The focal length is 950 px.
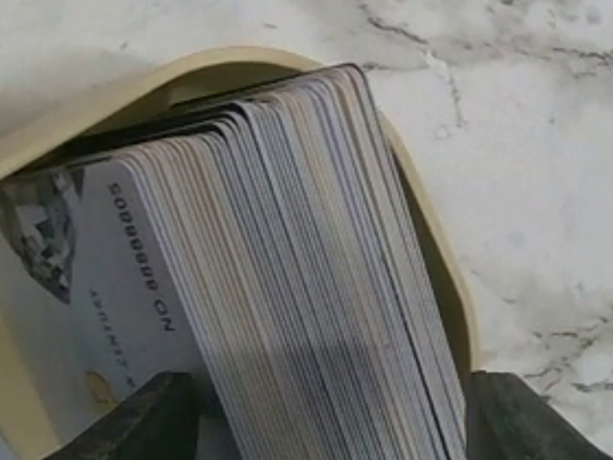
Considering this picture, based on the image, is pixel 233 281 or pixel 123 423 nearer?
pixel 123 423

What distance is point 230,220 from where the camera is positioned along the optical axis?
0.493 feet

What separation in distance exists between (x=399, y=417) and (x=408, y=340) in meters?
0.01

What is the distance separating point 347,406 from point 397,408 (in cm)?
1.0

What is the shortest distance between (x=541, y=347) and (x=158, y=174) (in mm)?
154

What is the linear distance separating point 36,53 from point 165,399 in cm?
8.8

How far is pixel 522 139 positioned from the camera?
25.5cm

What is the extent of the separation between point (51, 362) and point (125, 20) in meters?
0.07

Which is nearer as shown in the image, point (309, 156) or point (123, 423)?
point (123, 423)

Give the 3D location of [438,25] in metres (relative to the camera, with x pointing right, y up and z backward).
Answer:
(0.034, 0.051, -0.240)

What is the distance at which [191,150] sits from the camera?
14.6 cm

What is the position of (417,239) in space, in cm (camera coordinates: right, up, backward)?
(2.0, -0.2, -16.5)

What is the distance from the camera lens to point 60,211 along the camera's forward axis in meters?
0.16

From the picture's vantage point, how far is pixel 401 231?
16.4 centimetres

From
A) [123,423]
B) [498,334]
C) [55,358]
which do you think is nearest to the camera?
[123,423]

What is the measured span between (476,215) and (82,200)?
126mm

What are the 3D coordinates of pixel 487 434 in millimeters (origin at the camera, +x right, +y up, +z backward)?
(25, -28, -128)

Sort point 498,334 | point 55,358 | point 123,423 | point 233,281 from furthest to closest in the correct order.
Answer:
point 498,334
point 55,358
point 233,281
point 123,423

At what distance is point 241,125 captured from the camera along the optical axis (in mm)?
150

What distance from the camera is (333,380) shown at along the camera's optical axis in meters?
0.16

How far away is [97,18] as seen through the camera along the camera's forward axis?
0.20m

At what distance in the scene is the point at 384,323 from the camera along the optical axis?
0.16 metres
